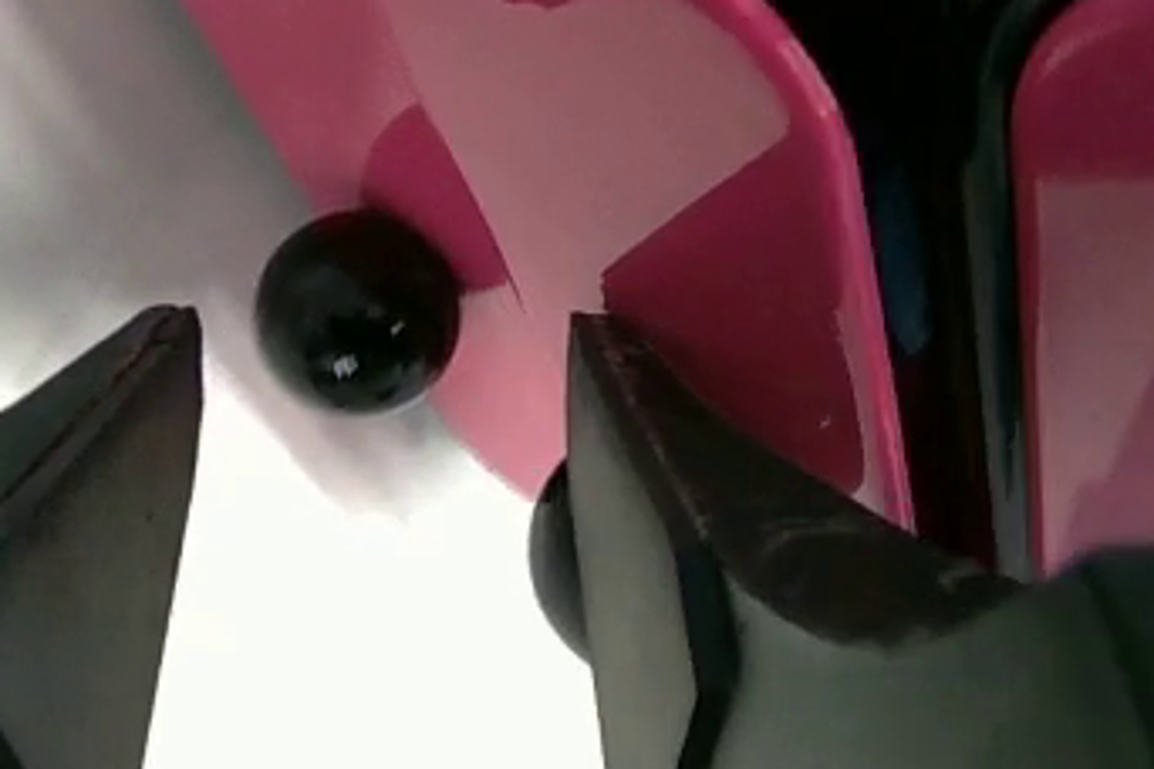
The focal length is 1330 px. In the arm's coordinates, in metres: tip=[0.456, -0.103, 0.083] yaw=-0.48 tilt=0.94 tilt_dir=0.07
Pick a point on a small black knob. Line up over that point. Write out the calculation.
Small black knob: at (355, 305)
Where the gripper would land: (31, 172)
Offset right in the picture ≈ 0.021 m
Offset up in the picture ≈ -0.015 m
Picture right, in the arm's axes = (cos(yaw), sin(yaw)) = (cos(-0.48), sin(-0.48)) = (0.887, -0.462)
Picture up, in the arm's axes = (-sin(yaw), cos(yaw)) = (0.462, 0.887)
Move = offset right · picture right + offset up · picture up = 0.021 · (0.887, -0.462) + (-0.015) · (0.462, 0.887) = (0.012, -0.023) m
Goal = tip + move = (0.456, -0.103) + (0.012, -0.023) = (0.468, -0.126) m
Length of the move = √(0.012² + (-0.023)²) = 0.026 m
Lined up before the move (within 0.02 m)? 0.026 ≥ 0.02, so no
